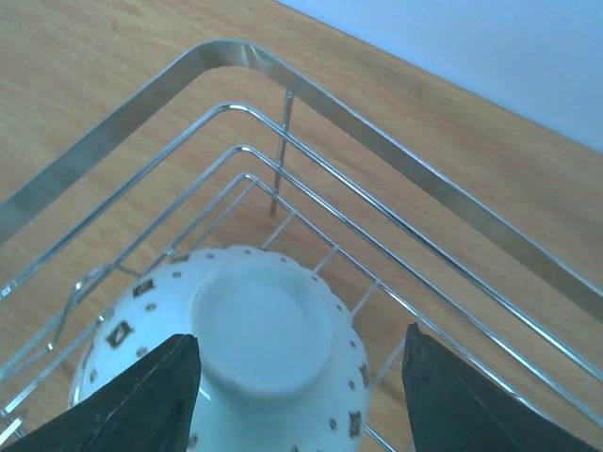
the spot at (63, 234) depth from viewpoint = 0.233 m
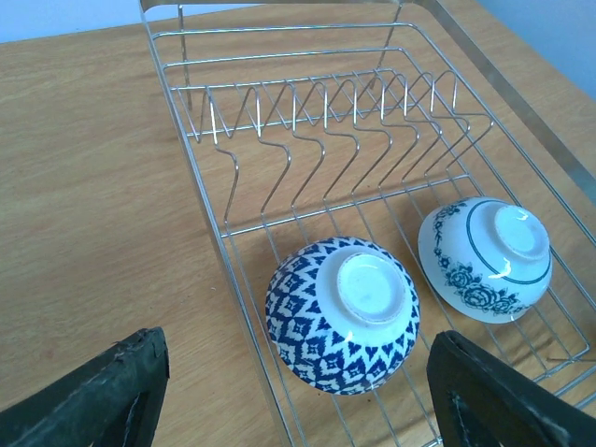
the spot at (541, 227) depth from viewpoint = 0.300 m
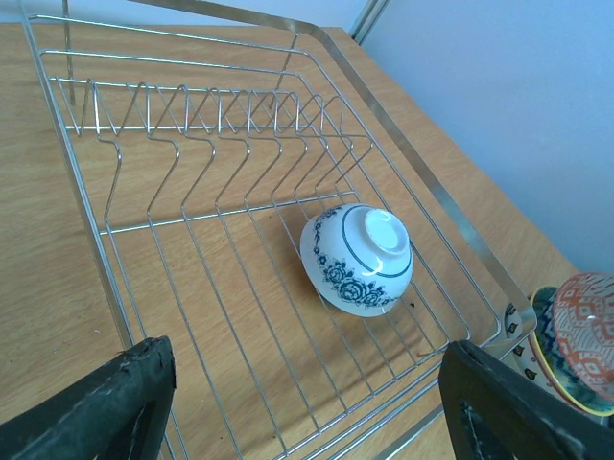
the spot at (607, 249) depth from viewpoint = 0.654 m
